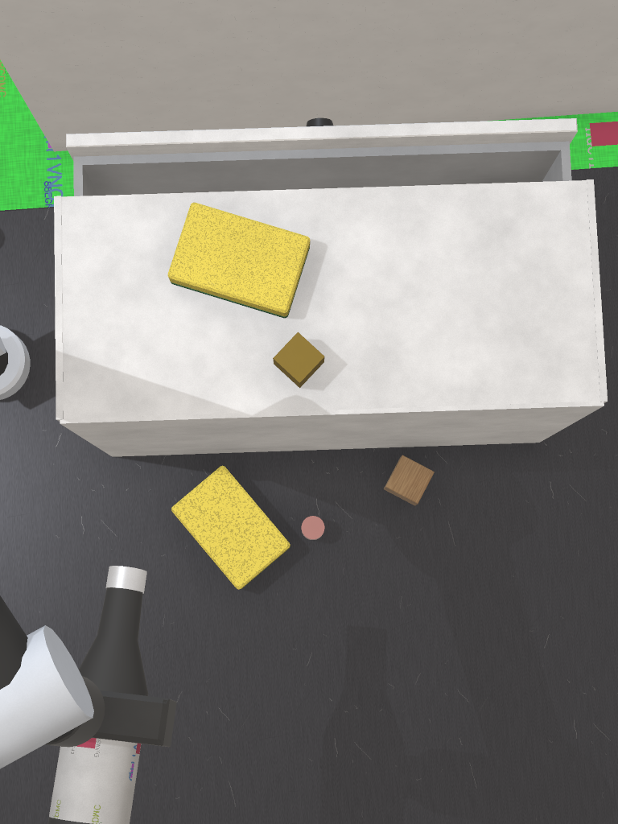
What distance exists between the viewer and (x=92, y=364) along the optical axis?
110.6cm

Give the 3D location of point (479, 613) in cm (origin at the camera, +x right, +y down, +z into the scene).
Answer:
(18.1, 21.3, 138.3)

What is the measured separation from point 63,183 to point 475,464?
1149 millimetres

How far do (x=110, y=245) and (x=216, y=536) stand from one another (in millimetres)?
364

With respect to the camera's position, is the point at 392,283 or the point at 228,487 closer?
the point at 392,283

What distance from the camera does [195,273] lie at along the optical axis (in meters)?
1.090

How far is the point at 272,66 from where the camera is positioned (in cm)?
197.0

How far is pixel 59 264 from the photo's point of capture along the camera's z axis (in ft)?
3.662

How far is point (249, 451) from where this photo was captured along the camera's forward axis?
139.9cm

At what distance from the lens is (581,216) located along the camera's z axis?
1124 millimetres

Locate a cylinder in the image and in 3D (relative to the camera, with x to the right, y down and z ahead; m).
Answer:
(312, 528), at (0.004, 0.121, 1.360)

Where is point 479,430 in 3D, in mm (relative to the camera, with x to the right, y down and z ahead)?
(166, 18, 1268)

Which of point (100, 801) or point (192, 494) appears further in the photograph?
point (192, 494)

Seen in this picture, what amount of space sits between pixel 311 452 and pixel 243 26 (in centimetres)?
72.2

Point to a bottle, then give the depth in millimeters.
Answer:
(112, 667), 988 millimeters

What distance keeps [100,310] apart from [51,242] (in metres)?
0.350

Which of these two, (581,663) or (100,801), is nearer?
(100,801)

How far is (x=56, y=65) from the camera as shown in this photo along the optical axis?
1907 millimetres

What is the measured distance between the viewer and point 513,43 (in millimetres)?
1954
